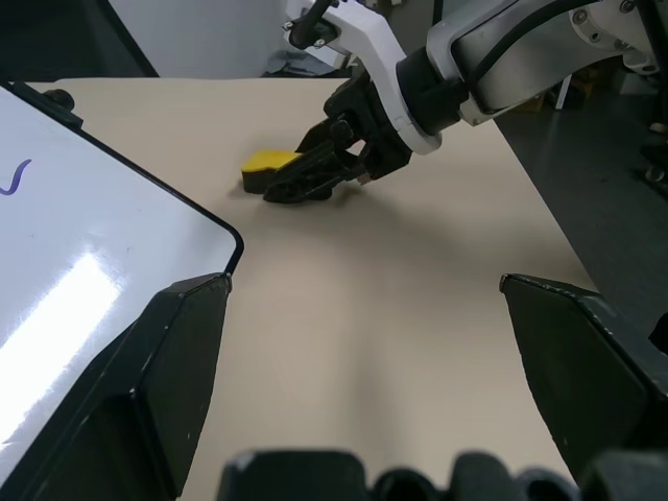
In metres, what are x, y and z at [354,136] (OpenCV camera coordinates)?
(0.014, -0.076, 0.265)

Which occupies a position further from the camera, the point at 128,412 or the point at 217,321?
the point at 217,321

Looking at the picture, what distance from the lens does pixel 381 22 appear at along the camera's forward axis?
238 mm

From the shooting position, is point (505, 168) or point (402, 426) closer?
point (402, 426)

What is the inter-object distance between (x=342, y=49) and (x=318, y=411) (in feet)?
0.648

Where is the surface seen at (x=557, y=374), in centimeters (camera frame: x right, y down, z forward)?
(4.3, 2.3, 7.8)

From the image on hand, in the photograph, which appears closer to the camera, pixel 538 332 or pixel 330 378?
pixel 538 332

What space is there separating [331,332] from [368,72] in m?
0.150

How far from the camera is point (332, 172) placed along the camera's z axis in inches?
11.41

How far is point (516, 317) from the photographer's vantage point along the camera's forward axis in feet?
0.321

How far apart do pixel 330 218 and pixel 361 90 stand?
0.095 metres

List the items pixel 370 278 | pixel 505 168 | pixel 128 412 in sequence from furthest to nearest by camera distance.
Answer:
pixel 505 168
pixel 370 278
pixel 128 412

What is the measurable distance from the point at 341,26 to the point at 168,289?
207 millimetres

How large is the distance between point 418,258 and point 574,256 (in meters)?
0.108

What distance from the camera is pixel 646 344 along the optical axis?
67 millimetres

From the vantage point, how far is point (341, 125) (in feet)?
0.848

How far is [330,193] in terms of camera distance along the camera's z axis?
1.039ft

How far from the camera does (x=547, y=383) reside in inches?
3.26

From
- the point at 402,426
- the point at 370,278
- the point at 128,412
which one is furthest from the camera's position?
the point at 370,278

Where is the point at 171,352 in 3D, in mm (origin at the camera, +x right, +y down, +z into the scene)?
(-25, 16, 65)

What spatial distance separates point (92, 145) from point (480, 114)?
0.649 feet

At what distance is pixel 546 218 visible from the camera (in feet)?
1.007

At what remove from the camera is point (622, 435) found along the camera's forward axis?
0.063 m
